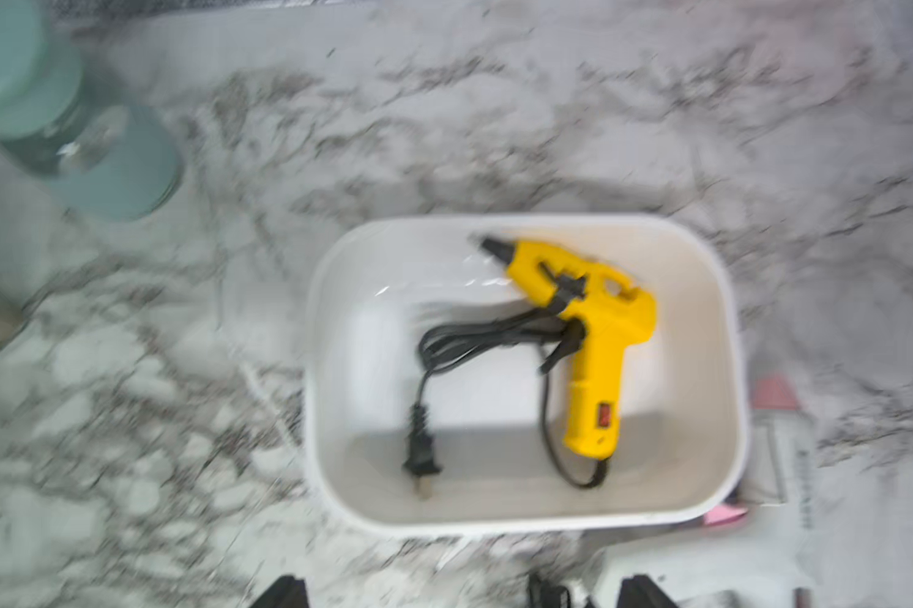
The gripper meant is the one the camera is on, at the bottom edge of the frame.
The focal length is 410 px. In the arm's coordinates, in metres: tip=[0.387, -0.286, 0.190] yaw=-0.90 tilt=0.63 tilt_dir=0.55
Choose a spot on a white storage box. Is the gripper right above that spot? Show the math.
White storage box: pixel (403, 277)
Spot straight below the gripper: (431, 488)
Offset right in the image ≈ -0.021 m
Offset up in the image ≈ 0.135 m
Image right, in the arm's axes = (cos(yaw), sin(yaw)) = (cos(-0.90), sin(-0.90)) = (0.622, -0.783)
Image up, in the arm's axes = (-sin(yaw), cos(yaw)) = (0.783, 0.622)
Move = offset right · image right + offset up · image up = -0.021 · (0.622, -0.783) + 0.135 · (0.783, 0.622) = (0.093, 0.100) m
Target = tip + move = (0.387, -0.286) + (0.093, 0.100) = (0.480, -0.186) m
Length of the move = √(0.093² + 0.100²) = 0.137 m
Lined up (within 0.02 m)? 0.137 ≥ 0.02, so no
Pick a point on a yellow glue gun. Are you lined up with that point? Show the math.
Yellow glue gun: pixel (583, 290)
Spot straight below the gripper: (431, 488)
Offset right in the image ≈ 0.088 m
Offset up in the image ≈ 0.113 m
Image right, in the arm's axes = (cos(yaw), sin(yaw)) = (cos(-0.90), sin(-0.90)) = (0.622, -0.783)
Image up, in the arm's axes = (-sin(yaw), cos(yaw)) = (0.783, 0.622)
Move = offset right · image right + offset up · image up = 0.088 · (0.622, -0.783) + 0.113 · (0.783, 0.622) = (0.143, 0.001) m
Target = tip + move = (0.387, -0.286) + (0.143, 0.001) = (0.530, -0.285) m
Length of the move = √(0.143² + 0.001²) = 0.143 m
Lined up (within 0.02 m)? 0.143 ≥ 0.02, so no
